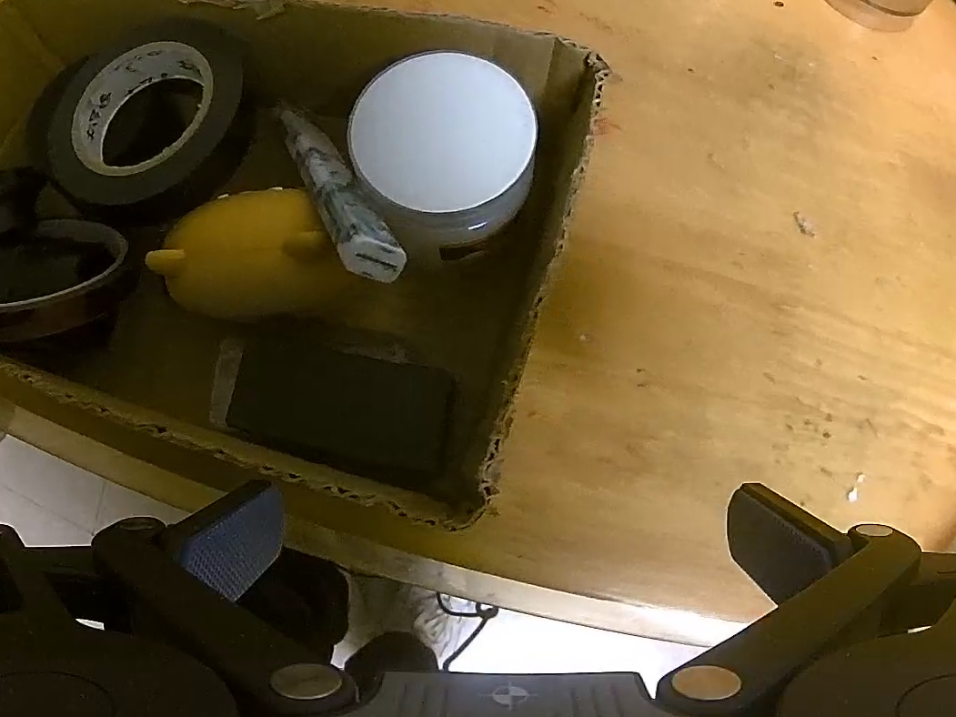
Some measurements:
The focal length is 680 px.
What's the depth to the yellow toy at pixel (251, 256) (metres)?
Roughly 0.189 metres.

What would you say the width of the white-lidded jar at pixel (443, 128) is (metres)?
That'd be about 0.053 metres.

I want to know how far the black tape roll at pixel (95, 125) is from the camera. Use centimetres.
The black tape roll at pixel (95, 125) sits about 19.4 centimetres away.

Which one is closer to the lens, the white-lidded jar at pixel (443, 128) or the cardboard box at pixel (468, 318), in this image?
The white-lidded jar is nearer.

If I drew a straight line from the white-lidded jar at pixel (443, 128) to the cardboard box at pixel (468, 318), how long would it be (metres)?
It comes to 0.073 metres.

